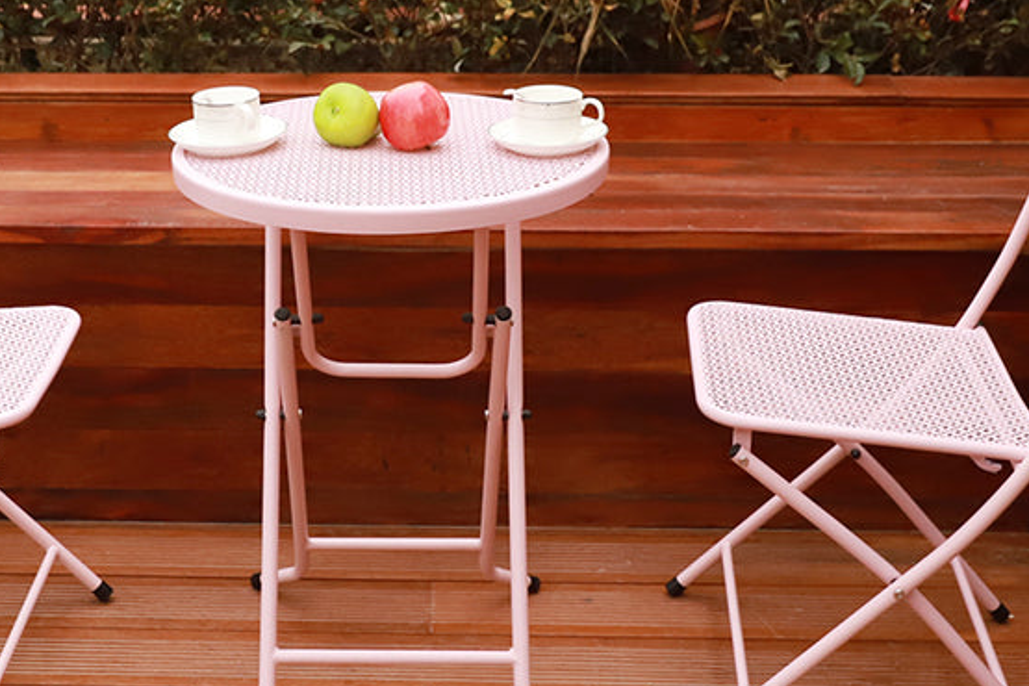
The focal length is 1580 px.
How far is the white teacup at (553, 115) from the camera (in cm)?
221.7
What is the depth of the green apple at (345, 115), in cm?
223.8
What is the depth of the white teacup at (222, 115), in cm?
222.9
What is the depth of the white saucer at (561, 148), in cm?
219.9
